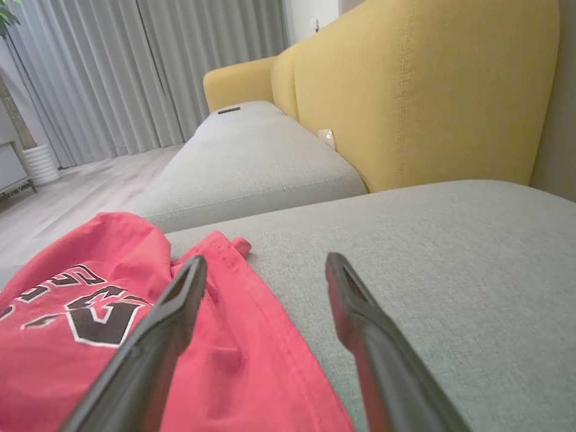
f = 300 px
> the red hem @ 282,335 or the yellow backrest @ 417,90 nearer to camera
red hem
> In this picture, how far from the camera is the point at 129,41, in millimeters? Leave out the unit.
3125
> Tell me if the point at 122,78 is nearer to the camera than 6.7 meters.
Yep.
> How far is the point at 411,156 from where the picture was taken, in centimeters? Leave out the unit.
58.9
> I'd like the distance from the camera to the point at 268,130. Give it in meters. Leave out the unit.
1.139
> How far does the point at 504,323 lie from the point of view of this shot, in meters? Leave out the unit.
0.208
